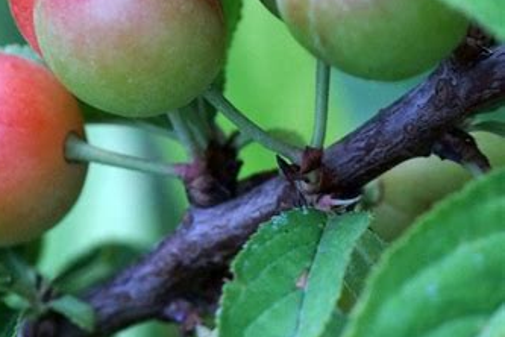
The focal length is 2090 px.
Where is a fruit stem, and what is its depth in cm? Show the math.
Pixel: (114, 158)
Edges: (65, 146), (179, 173)
Apparent size = √((179 − 65)² + (173 − 146)²) = 117 px
Physical size ≈ 1.9 cm
Depth = focal length × physical size / apparent size = 2090 × 1.9 / 117 = 33.9 cm
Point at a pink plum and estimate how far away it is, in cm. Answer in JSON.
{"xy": [131, 18], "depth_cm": 30.2}
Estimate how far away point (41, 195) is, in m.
0.34
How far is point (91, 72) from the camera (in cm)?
30.5
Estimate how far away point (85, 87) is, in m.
0.31
